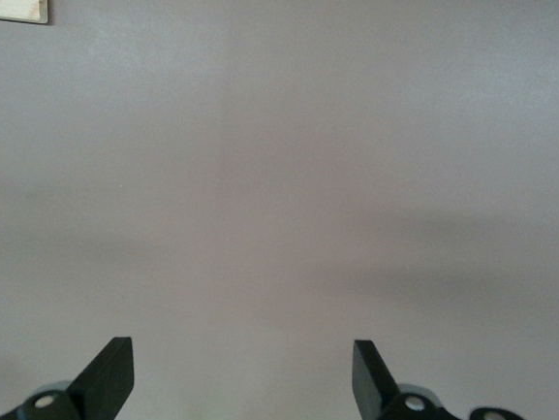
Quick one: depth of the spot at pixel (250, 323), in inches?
22.6

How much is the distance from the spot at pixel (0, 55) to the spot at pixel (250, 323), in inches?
20.1

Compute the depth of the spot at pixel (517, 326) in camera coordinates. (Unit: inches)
22.1

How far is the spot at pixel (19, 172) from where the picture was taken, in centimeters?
52.9

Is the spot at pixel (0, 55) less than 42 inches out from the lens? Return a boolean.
true

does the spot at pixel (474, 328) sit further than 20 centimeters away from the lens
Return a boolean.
true

